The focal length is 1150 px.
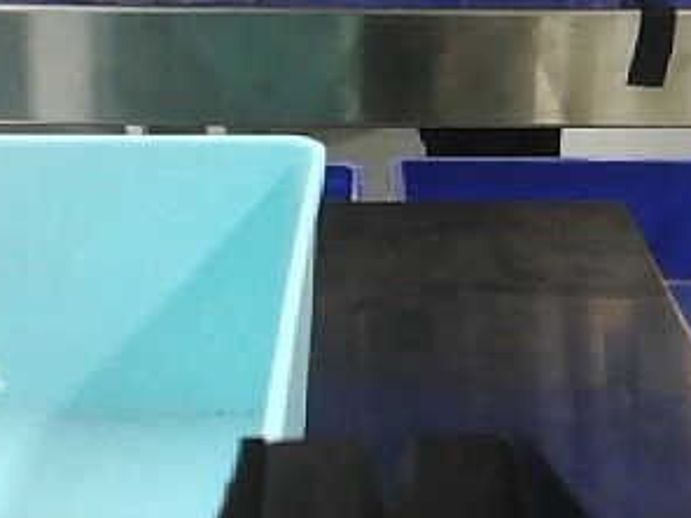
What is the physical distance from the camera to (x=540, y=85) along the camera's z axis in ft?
1.873

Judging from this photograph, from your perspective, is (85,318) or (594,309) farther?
(594,309)

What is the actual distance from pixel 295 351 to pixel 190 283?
0.120 m

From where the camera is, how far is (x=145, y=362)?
40.5 centimetres

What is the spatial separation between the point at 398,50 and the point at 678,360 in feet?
0.684

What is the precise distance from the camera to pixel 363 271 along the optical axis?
0.531 metres

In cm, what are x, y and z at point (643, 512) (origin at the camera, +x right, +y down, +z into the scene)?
(9.4, 8.0, 36.8)

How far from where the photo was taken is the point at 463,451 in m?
0.110

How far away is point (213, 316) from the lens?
15.69 inches

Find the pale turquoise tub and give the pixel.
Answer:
(269, 288)

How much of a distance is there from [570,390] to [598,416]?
18 millimetres

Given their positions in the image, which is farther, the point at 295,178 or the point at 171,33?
the point at 171,33

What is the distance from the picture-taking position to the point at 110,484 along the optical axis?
0.376m

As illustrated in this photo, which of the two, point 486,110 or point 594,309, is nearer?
point 594,309

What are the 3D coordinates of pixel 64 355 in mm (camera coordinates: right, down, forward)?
(-97, 33, 404)

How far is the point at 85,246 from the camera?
1.277 feet

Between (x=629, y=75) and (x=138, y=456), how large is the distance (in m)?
0.316

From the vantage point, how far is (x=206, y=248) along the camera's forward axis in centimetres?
39.0
